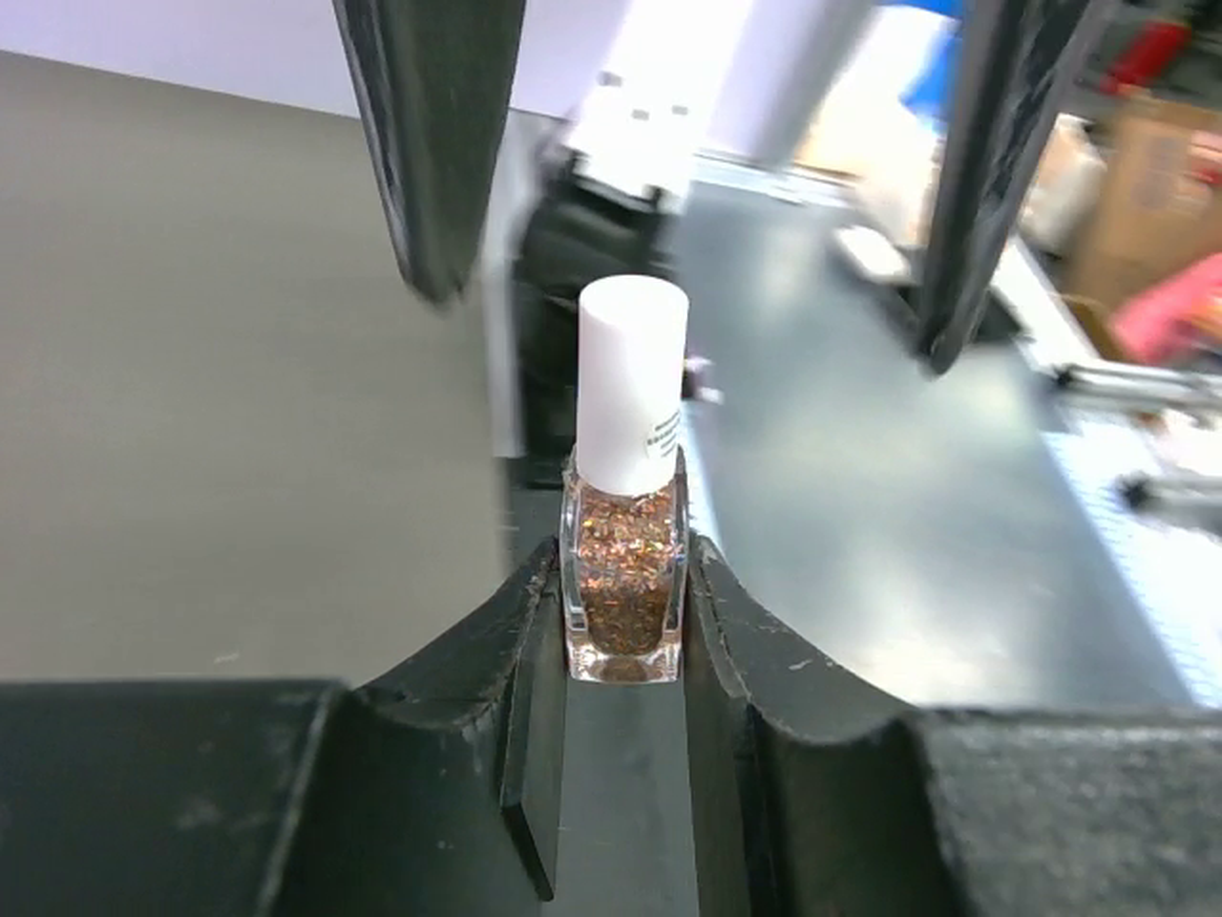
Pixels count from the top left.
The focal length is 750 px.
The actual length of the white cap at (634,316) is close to 3.3cm.
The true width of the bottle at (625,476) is 1.9cm.
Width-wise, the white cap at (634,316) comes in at 1.5cm.
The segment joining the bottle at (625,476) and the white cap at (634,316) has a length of 2.6cm.
